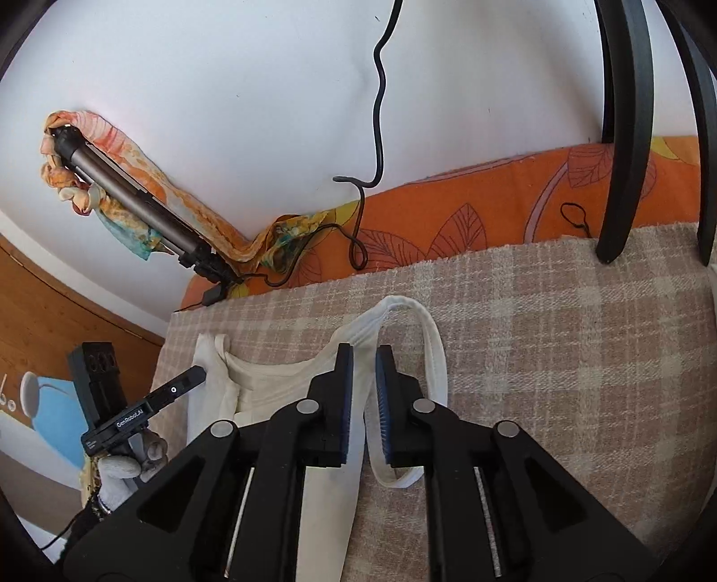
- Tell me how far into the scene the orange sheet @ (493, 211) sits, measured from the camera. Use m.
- Roughly 0.154m.
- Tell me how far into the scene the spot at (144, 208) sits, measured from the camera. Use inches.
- Roughly 8.5in.
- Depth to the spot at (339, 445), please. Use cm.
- Roughly 6.8cm.
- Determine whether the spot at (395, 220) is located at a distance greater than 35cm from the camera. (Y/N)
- N.
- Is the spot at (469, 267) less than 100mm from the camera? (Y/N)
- N.
